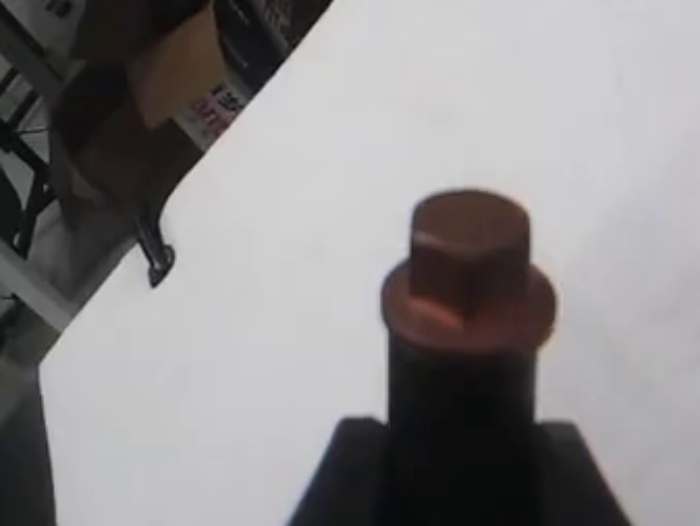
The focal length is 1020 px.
Give me the depth of the rusty bolt @ [470, 275]. [metres] No need to be exact. Answer: 0.09
Would the black sleeve @ [460, 435] be more than 0.2m from the camera in this shot? Answer: no
Tell me: the spot at pixel [177, 439] or the spot at pixel [593, 491], which is nearer the camera? Answer: spot at pixel [593, 491]
The spot at pixel [518, 470] — depth? [metres] No need to be exact. Answer: 0.10
Given 0.3m, is the spot at pixel [23, 524] nearer the camera than that? Answer: no
Give me the depth of the spot at pixel [530, 502]. [metres] No need to be exact. Answer: 0.10
